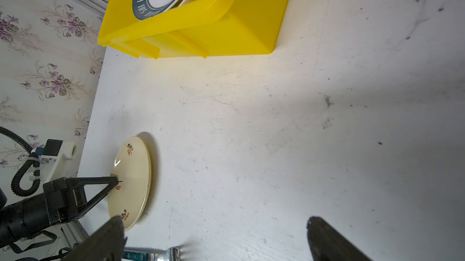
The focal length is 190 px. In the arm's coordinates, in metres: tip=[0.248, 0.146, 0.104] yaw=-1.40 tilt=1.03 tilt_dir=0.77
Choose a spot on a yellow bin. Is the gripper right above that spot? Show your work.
Yellow bin: pixel (230, 23)
Where the gripper would land: (290, 208)
Offset right in the picture: about -0.003 m
Offset up in the picture: about 0.137 m
Picture right, in the arm's axes = (cos(yaw), sin(yaw)) = (cos(-1.40), sin(-1.40)) = (0.170, -0.985)
Picture up, in the arm's axes = (-sin(yaw), cos(yaw)) = (0.985, 0.170)
Move = offset right * picture right + offset up * picture up = -0.003 * (0.170, -0.985) + 0.137 * (0.985, 0.170) = (0.134, 0.026) m
Goal = tip + move = (0.248, 0.146) + (0.134, 0.026) = (0.382, 0.172) m
Length of the move = sqrt(0.134^2 + 0.026^2) = 0.136 m
Lined up (within 0.02 m)? 0.136 >= 0.02, so no
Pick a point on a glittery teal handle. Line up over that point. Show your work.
Glittery teal handle: pixel (140, 257)
Where the gripper would land: (290, 208)
Offset right in the picture: about -0.232 m
Offset up in the picture: about -0.077 m
Picture right, in the arm's axes = (cos(yaw), sin(yaw)) = (cos(-1.40), sin(-1.40)) = (0.170, -0.985)
Picture up, in the arm's axes = (-sin(yaw), cos(yaw)) = (0.985, 0.170)
Move = offset right * picture right + offset up * picture up = -0.232 * (0.170, -0.985) + (-0.077) * (0.985, 0.170) = (-0.115, 0.215) m
Goal = tip + move = (0.248, 0.146) + (-0.115, 0.215) = (0.133, 0.361) m
Length of the move = sqrt((-0.115)^2 + 0.215^2) = 0.244 m
Already lined up (within 0.02 m)? 0.244 >= 0.02, so no
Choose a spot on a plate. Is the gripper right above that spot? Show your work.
Plate: pixel (128, 196)
Where the gripper would land: (290, 208)
Offset right in the picture: about -0.298 m
Offset up in the picture: about 0.001 m
Picture right, in the arm's axes = (cos(yaw), sin(yaw)) = (cos(-1.40), sin(-1.40)) = (0.170, -0.985)
Picture up, in the arm's axes = (-sin(yaw), cos(yaw)) = (0.985, 0.170)
Move = offset right * picture right + offset up * picture up = -0.298 * (0.170, -0.985) + 0.001 * (0.985, 0.170) = (-0.050, 0.294) m
Goal = tip + move = (0.248, 0.146) + (-0.050, 0.294) = (0.198, 0.440) m
Length of the move = sqrt((-0.050)^2 + 0.294^2) = 0.298 m
Lined up (within 0.02 m)? 0.298 >= 0.02, so no
